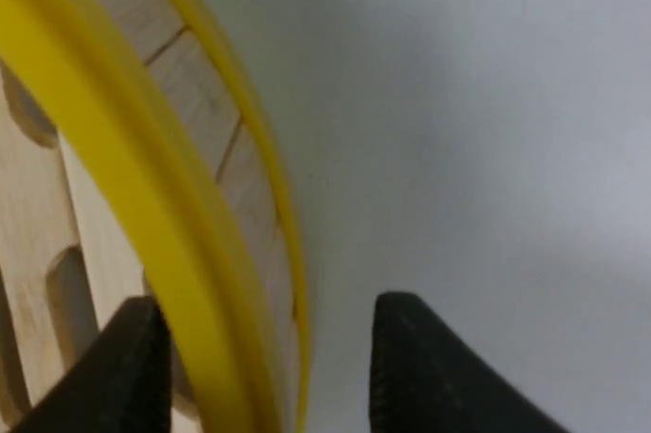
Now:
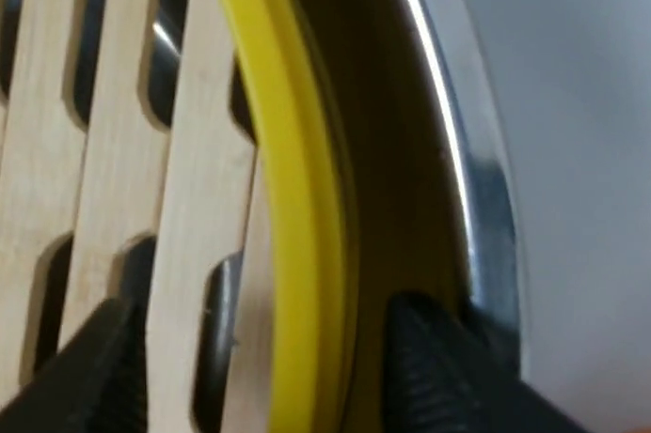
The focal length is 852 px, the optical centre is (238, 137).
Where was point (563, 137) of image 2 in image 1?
out of view
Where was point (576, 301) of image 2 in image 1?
out of view
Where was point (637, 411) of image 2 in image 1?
out of view
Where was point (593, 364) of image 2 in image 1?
out of view
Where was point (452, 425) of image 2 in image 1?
on the gripper
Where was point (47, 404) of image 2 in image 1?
on the gripper
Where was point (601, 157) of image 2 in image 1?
out of view
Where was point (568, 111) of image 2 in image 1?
out of view
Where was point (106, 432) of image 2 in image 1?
on the gripper
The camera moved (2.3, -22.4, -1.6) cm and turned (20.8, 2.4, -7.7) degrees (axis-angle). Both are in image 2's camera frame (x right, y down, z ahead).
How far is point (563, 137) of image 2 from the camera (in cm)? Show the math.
Match in image 1: out of view, so can't triangulate
Depth ≈ 16.9 cm
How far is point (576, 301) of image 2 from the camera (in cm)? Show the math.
Match in image 1: out of view, so can't triangulate
Depth ≈ 16.5 cm
